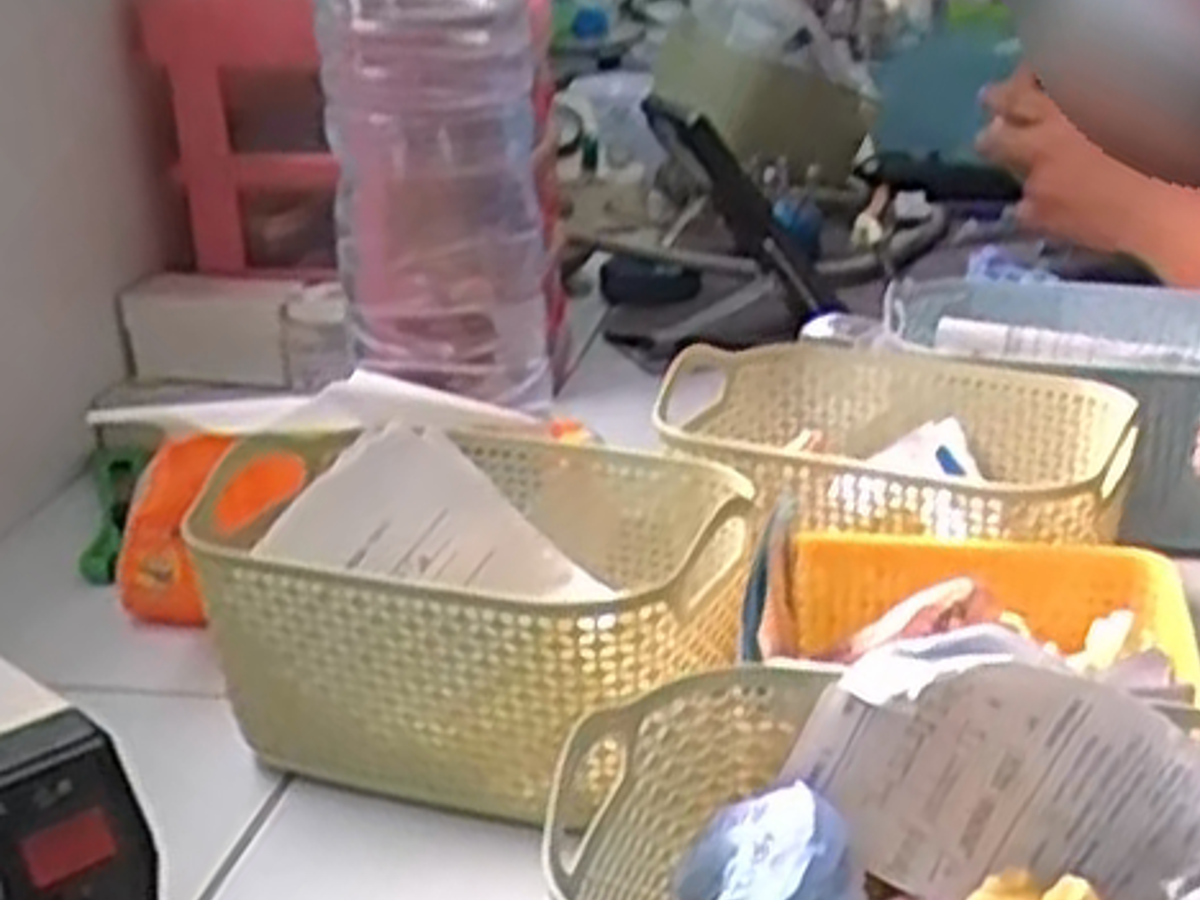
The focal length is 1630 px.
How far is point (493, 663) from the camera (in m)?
0.49
